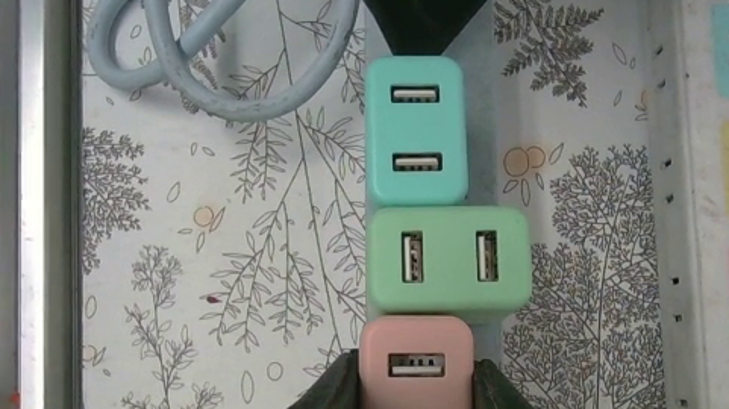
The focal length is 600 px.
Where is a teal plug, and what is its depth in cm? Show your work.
Position in the image: (414, 93)
Opposite edges: (414, 56), (417, 204)
Span in the image = √((417 - 414)² + (204 - 56)²) = 148 px
Real span ≈ 3.9 cm
Distance = focal length × real span / span in the image = 600 × 3.9 / 148 = 15.8 cm
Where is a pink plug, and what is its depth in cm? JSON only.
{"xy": [414, 358], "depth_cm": 13.3}
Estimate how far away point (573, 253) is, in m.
0.223
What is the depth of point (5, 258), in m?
0.215
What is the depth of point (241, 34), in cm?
22.5
